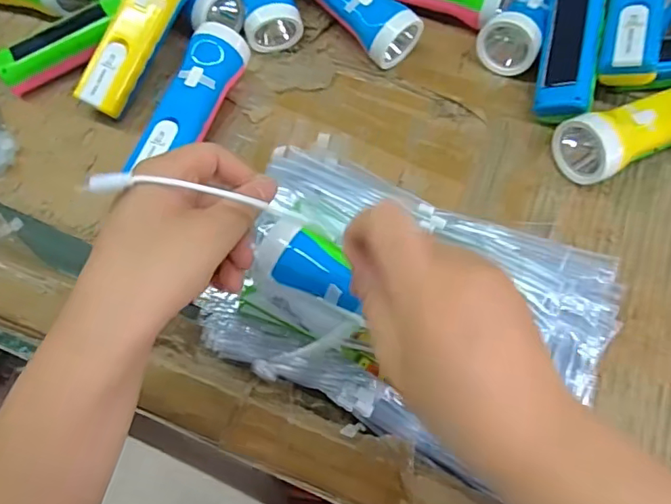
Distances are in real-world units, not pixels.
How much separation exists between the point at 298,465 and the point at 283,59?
1.182 feet

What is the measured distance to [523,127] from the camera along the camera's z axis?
1.486 feet

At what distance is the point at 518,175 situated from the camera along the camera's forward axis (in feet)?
1.43

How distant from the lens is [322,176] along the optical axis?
0.40 metres

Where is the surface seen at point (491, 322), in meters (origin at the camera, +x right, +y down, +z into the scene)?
(0.061, 0.027, 0.208)

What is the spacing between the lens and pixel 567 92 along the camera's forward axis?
0.42m

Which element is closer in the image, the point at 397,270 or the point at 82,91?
the point at 397,270

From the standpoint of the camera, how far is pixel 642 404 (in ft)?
1.18

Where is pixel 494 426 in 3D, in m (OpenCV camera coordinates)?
(0.063, 0.069, 0.213)

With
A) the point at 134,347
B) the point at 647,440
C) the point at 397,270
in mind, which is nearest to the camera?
the point at 397,270

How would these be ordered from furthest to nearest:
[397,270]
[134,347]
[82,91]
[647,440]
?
[82,91]
[647,440]
[134,347]
[397,270]

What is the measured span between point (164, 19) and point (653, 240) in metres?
0.45

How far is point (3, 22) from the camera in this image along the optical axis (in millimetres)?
529

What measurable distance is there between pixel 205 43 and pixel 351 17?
134 millimetres

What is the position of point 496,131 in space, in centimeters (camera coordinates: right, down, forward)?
(13.9, -10.6, 45.1)

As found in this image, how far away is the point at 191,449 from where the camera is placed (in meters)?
0.53

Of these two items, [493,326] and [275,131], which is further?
[275,131]

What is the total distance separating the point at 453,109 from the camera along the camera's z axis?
46.8 centimetres

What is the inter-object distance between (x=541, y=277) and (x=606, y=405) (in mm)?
94

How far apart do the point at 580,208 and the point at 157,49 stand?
389 millimetres

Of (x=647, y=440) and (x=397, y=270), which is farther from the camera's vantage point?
(x=647, y=440)

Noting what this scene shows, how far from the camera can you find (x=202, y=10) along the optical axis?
46.4 cm

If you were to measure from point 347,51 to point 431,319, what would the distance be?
36.3cm
